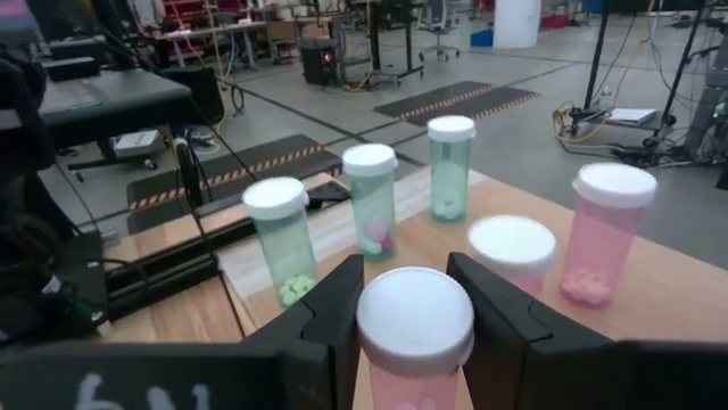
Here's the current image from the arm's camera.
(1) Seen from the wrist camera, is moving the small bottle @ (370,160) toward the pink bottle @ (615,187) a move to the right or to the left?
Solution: right
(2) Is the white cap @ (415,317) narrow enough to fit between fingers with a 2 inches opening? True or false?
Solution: true
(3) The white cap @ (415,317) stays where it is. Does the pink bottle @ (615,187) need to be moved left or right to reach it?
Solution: left
